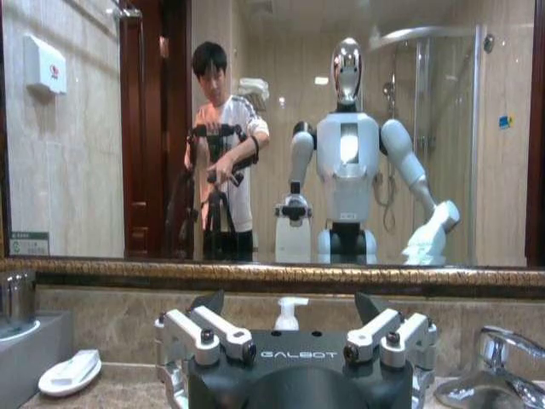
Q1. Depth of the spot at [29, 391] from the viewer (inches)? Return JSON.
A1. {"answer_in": 19.7}

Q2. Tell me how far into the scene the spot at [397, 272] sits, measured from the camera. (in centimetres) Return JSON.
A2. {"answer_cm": 55.5}

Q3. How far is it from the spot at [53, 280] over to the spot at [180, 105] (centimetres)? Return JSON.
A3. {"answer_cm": 138.7}

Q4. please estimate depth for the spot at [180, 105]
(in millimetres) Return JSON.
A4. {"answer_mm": 1815}

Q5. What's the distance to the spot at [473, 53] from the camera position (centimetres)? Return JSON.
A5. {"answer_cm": 200.2}

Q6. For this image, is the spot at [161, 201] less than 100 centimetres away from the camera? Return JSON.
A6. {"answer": false}

